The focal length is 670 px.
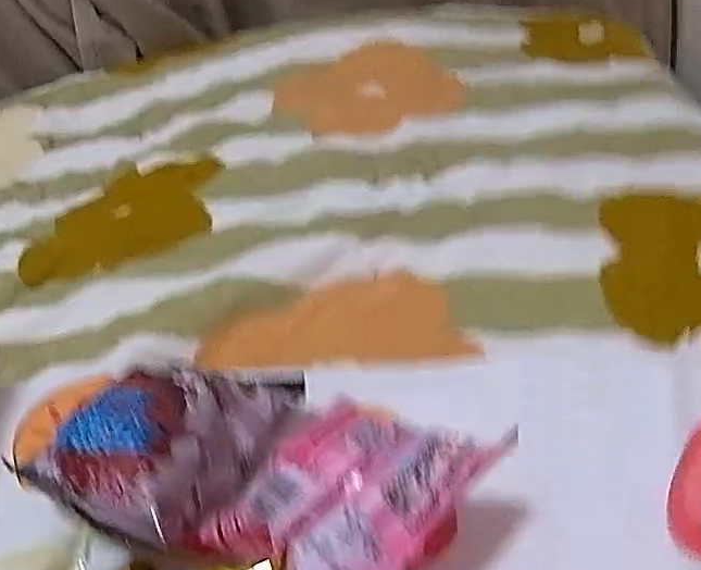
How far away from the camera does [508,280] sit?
2.119ft

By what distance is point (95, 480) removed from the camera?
0.820 ft

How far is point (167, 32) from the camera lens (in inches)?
47.26

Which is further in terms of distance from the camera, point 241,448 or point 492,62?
point 492,62

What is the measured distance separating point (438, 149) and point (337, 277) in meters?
0.253

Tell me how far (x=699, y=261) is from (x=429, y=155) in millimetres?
346

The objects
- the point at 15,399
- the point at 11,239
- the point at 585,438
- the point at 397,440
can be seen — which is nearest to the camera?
the point at 397,440

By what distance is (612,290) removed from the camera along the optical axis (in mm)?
614

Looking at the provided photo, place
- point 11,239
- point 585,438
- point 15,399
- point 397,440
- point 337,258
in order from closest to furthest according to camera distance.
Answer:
point 397,440
point 585,438
point 15,399
point 337,258
point 11,239

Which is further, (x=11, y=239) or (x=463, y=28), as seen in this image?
(x=463, y=28)

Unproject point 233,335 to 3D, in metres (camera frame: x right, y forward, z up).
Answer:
(-0.113, 0.636, -0.049)

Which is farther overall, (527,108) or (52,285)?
(527,108)

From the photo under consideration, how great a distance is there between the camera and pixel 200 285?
685mm

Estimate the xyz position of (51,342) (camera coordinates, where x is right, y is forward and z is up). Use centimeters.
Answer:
(-31.9, 66.5, -5.4)

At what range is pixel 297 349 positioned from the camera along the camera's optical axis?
0.619 meters

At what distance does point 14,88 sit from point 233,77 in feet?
2.013

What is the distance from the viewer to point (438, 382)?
0.345 m

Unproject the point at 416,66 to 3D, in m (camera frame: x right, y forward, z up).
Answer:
(0.114, 0.977, 0.332)

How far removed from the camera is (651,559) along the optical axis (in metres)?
0.261

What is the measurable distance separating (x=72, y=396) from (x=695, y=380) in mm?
354

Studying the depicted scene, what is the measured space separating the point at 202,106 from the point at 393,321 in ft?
1.772

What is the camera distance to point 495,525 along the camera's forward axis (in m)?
0.282

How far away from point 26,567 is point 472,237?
556 mm
